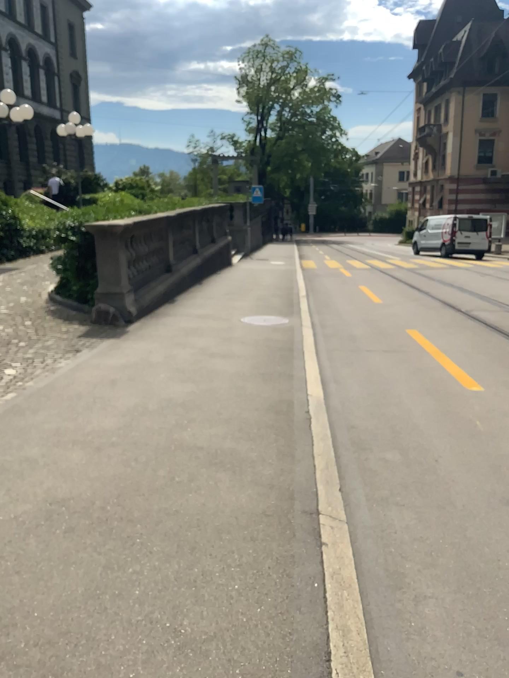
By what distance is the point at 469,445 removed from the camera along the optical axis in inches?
149

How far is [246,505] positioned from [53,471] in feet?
3.76

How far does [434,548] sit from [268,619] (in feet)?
3.26

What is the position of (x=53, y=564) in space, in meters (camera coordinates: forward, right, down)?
(2.33, -0.83, 0.96)

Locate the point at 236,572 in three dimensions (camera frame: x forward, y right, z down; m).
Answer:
(2.30, -0.07, 0.98)

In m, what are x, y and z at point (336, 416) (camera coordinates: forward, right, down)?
(4.25, 0.63, 0.64)

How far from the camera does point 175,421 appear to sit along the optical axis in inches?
156

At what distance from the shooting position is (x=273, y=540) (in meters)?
2.54

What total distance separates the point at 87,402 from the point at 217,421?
110 centimetres

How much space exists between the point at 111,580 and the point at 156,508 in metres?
0.58

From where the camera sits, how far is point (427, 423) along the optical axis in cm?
413

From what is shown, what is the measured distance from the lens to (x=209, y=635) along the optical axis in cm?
195

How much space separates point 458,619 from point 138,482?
1.70 meters

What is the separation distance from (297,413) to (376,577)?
1894 mm

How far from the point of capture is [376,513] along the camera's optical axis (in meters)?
2.94

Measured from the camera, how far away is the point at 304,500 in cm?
294

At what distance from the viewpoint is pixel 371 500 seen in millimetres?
3086

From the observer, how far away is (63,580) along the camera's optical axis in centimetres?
223
